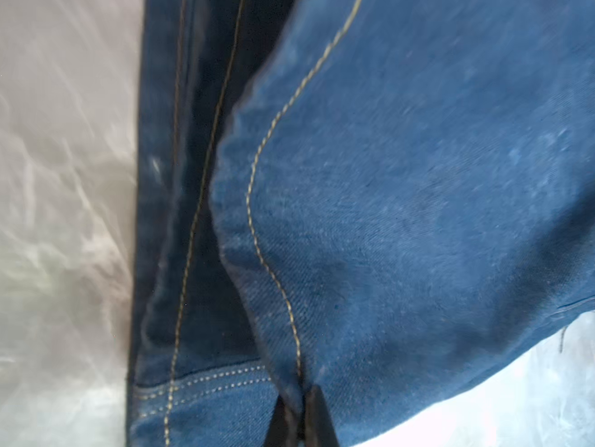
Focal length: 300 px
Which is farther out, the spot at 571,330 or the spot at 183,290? the spot at 571,330
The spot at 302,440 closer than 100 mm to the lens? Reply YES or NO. YES
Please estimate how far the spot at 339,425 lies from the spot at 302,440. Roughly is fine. approx. 101 mm
